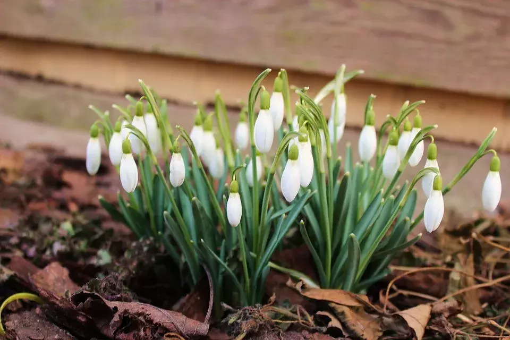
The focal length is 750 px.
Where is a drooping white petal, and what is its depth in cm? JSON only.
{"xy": [305, 163], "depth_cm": 34.0}
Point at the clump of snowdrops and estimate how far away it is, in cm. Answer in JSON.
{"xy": [255, 206], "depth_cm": 37.3}
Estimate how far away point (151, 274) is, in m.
0.416
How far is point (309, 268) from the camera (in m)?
0.406
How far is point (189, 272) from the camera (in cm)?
40.9
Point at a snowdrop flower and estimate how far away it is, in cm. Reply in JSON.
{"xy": [264, 125], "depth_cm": 34.6}
